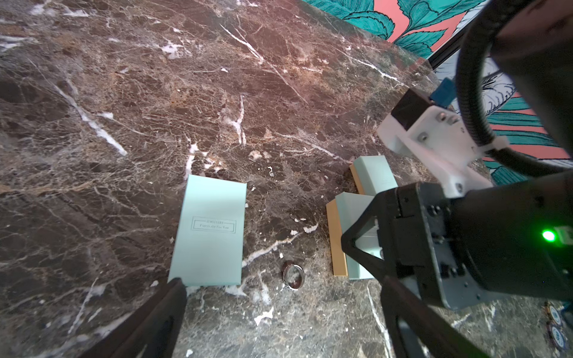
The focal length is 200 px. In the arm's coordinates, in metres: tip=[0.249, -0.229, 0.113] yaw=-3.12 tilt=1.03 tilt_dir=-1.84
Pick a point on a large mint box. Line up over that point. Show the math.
Large mint box: pixel (207, 251)
Where the gripper would land: (230, 288)
Gap right in the picture ≈ -0.026 m
Gap up in the picture ≈ 0.024 m
Picture right, in the arm's axes = (cos(yaw), sin(yaw)) = (cos(-3.12), sin(-3.12)) = (-1.000, -0.022)
Picture up, in the arm's axes = (-sin(yaw), cos(yaw)) = (0.022, -1.000)
Move = gap right × picture right + gap up × picture up = -0.026 × (-1.000, -0.022) + 0.024 × (0.022, -1.000) = (0.027, -0.023) m
Target = tip + move = (0.249, -0.229) + (0.027, -0.023) = (0.276, -0.252) m
Distance to move = √(0.027² + (-0.023)²) = 0.035 m
Lined up already (within 0.02 m)? 0.035 ≥ 0.02, so no
